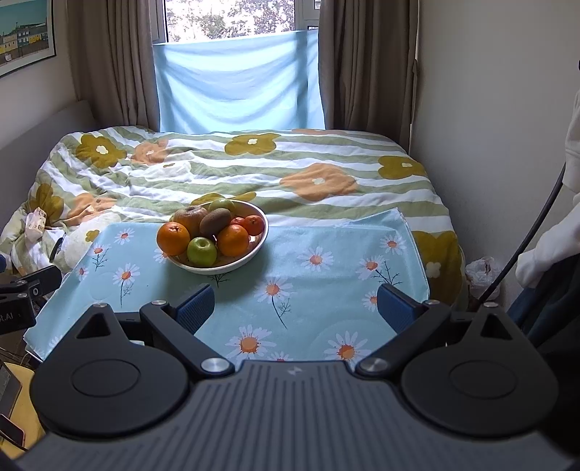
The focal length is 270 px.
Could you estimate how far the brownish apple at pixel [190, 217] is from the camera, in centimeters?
47.5 cm
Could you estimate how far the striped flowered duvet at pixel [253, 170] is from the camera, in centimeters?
112.8 cm
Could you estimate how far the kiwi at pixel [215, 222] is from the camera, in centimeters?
46.5 cm
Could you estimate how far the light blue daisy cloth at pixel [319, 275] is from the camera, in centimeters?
45.3 cm
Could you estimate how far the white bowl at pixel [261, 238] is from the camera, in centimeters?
48.5 cm
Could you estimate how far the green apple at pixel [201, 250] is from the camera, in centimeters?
43.1 cm
